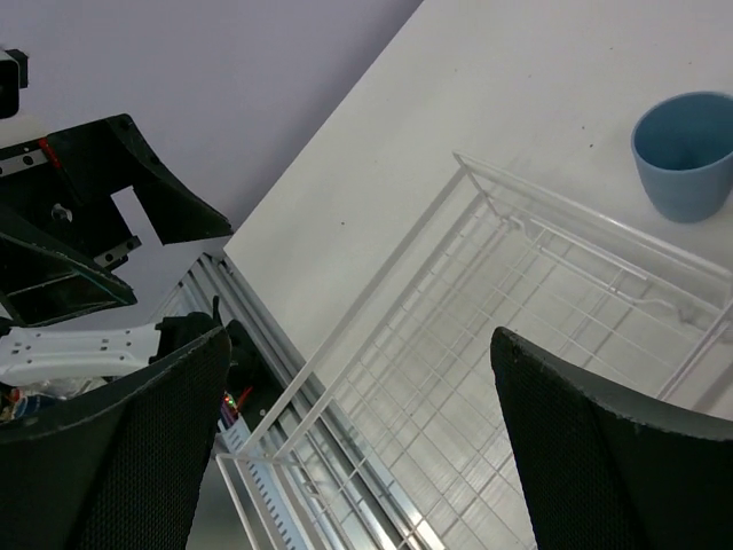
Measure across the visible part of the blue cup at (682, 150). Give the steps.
Actual size ≈ 11.3 cm
Edge pixels: (682, 95), (682, 221)
Size in the image = 221 − 95 = 126 px
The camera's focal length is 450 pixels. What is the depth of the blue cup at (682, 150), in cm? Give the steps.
Distance from the camera = focal length × actual size ÷ size in the image = 450 × 11.3 ÷ 126 = 40.4 cm
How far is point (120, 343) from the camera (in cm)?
53.5
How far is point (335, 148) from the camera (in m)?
0.782
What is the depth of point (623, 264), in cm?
43.8
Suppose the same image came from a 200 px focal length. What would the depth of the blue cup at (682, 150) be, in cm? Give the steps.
Distance from the camera = focal length × actual size ÷ size in the image = 200 × 11.3 ÷ 126 = 17.9 cm
